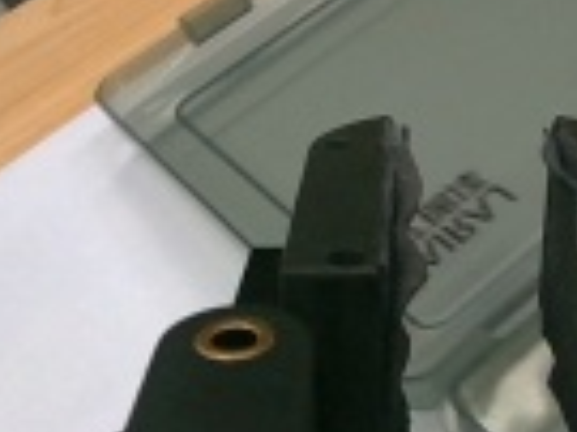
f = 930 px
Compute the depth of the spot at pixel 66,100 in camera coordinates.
32.2cm
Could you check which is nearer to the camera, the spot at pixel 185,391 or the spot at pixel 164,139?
the spot at pixel 185,391
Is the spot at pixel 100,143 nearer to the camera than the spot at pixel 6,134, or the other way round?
the spot at pixel 100,143
